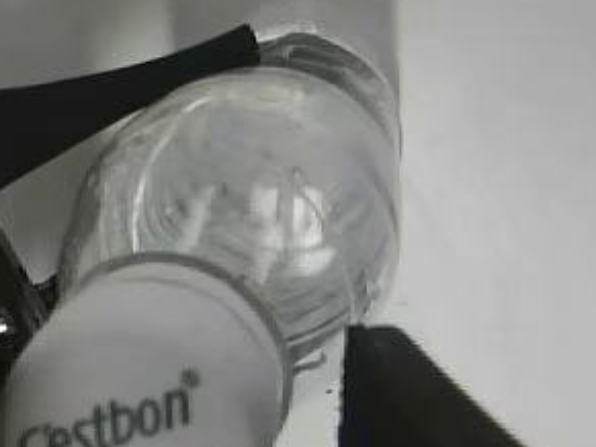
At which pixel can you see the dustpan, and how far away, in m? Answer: not visible
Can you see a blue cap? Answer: no
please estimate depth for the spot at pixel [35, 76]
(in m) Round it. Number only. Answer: 0.28
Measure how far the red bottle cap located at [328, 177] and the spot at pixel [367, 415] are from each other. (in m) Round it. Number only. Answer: not in view
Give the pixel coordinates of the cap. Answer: [140, 443]
